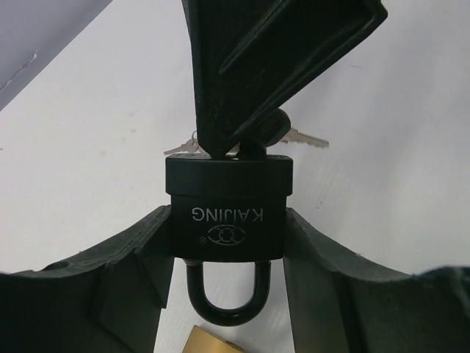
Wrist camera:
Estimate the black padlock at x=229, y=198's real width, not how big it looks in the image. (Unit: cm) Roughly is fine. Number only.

5

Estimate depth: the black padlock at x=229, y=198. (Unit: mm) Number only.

122

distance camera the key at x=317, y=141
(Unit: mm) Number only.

297

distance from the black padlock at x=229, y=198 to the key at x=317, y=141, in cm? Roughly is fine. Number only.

20

